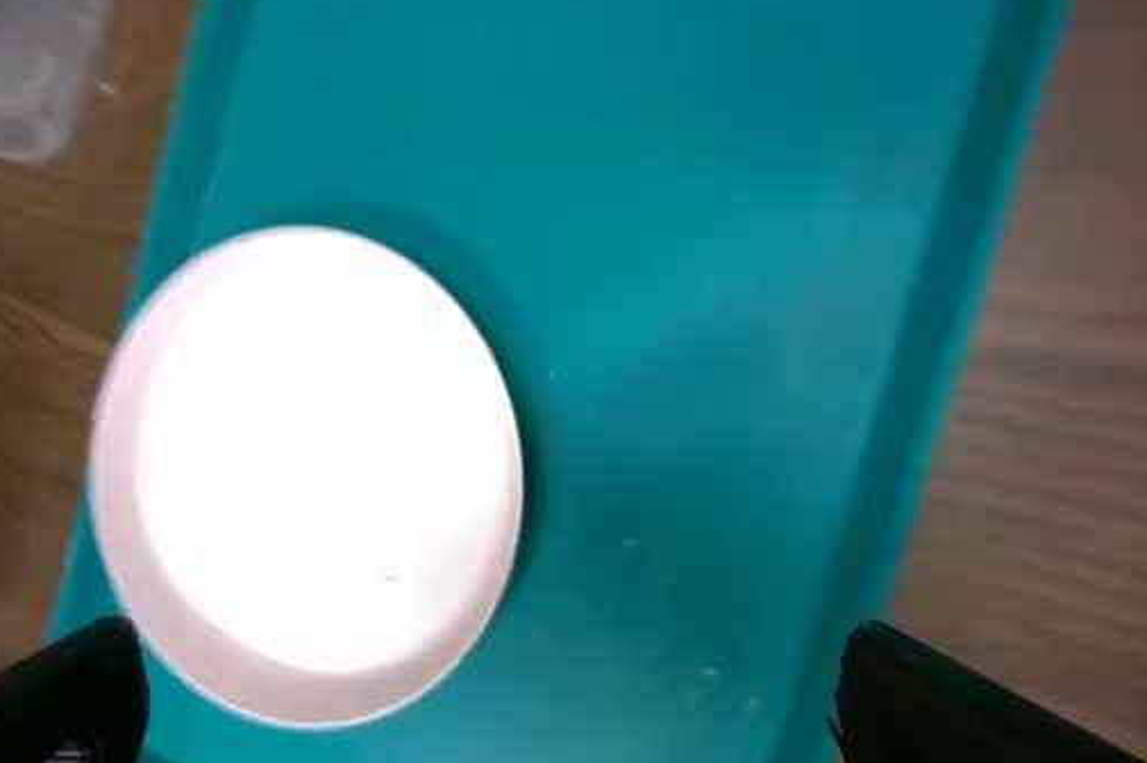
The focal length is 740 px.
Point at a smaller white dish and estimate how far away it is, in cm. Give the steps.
Position in the image: (305, 439)
Edges: (306, 228), (306, 725)
Size in pixels = 725 - 228 = 497 px
True size: about 19.0 cm
Depth = focal length * true size / size in pixels = 740 * 19.0 / 497 = 28.3 cm
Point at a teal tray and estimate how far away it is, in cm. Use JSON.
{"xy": [684, 169], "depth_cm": 25.3}
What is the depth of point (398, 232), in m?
0.287
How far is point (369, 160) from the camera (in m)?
0.291
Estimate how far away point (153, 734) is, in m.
0.318
